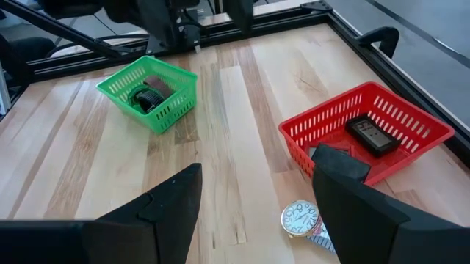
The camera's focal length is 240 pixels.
[INFO] the wristwatch at (302, 224) offset from fingertips: Right 5.8 cm; down 11.6 cm; forward 9.7 cm.
[INFO] the red basket at (313, 127) horizontal offset from tool tip: Right 9.5 cm.
[INFO] tool tip to the red basket at (313, 127) along axis: 20.7 cm.
